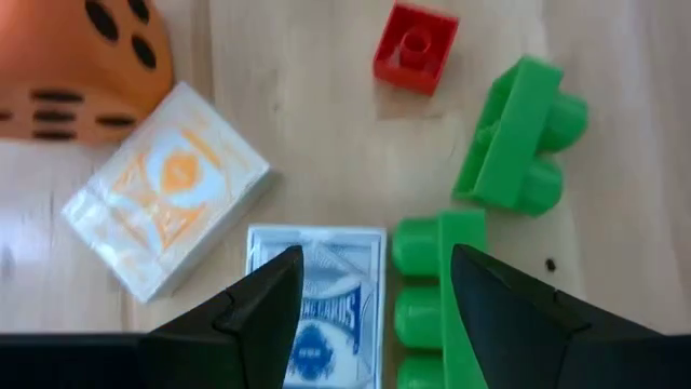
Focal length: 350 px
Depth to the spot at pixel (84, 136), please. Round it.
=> 7 inches
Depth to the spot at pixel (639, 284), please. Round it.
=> 6 inches
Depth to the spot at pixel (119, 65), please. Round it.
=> 6 inches
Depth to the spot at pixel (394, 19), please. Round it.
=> 6 inches
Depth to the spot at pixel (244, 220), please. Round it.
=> 7 inches
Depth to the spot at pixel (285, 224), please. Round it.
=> 7 inches
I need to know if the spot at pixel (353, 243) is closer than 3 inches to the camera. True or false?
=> false
